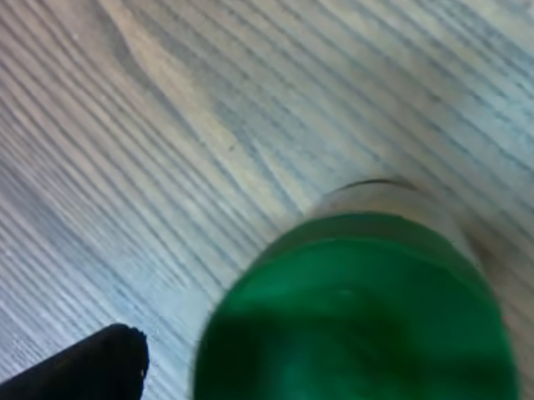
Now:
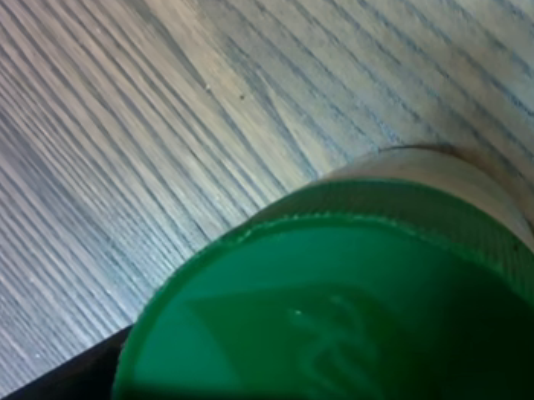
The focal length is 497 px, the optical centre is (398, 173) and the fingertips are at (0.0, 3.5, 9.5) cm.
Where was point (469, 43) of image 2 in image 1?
[414, 99]
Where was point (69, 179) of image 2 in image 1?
[77, 224]
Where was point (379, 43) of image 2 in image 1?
[343, 102]
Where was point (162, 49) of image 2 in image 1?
[161, 111]
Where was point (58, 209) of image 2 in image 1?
[68, 251]
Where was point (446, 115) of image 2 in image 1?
[399, 154]
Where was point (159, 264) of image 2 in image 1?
[161, 291]
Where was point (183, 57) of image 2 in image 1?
[179, 117]
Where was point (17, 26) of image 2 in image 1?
[28, 97]
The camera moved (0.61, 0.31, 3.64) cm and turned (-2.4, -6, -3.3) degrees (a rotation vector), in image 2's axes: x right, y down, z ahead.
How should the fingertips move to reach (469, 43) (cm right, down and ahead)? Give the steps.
In image 1: (414, 99)
Lens distortion: small
With the camera's turn undone = (414, 99) rotated by (2.4, 6, 3.3) degrees = (472, 79)
Disparity in y = 79 - 43 = 36 px
Pixels from centre = 79 - 173 = -94 px
Depth = (focal length · move down - pixels from centre · move ahead) / disparity = (497 · 0.31 - (-94) · 3.64) / 36 = (154.07 - (-342.16)) / 36 = 496.23 / 36 = 13.8 cm
Right of the camera = (x - centre x) · depth / focal length = (469 - 398) · 13.8 / 497 = 2.0 cm
Down from the camera = (y - centre y) · depth / focal length = (43 - 173) · 13.8 / 497 = -3.6 cm
From the fingertips = (right, down, depth) - fingertips = (2.0, -3.6, 13.8) - (0.0, 3.5, 9.5) = (2.0, -7.1, 4.3) cm
If I closed now, would that point be between the fingertips? no
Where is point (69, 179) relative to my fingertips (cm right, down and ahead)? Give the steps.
In image 1: (77, 224)
Lens distortion: small
With the camera's turn undone = (77, 224) rotated by (2.4, 6, 3.3) degrees = (145, 185)
Disparity in x = 145 - 69 = 76 px
Pixels from centre = 145 - 398 = -253 px
Depth = (focal length · move right - pixels from centre · move ahead) / disparity = (497 · 0.61 - (-253) · 3.64) / 76 = (303.17 - (-920.92)) / 76 = 1224.09 / 76 = 16.1 cm
Right of the camera = (x - centre x) · depth / focal length = (69 - 398) · 16.1 / 497 = -10.7 cm
Down from the camera = (y - centre y) · depth / focal length = (179 - 173) · 16.1 / 497 = 0.2 cm
From the fingertips = (right, down, depth) - fingertips = (-10.7, 0.2, 16.1) - (0.0, 3.5, 9.5) = (-10.7, -3.3, 6.6) cm
If I closed now, would that point be between the fingertips? no
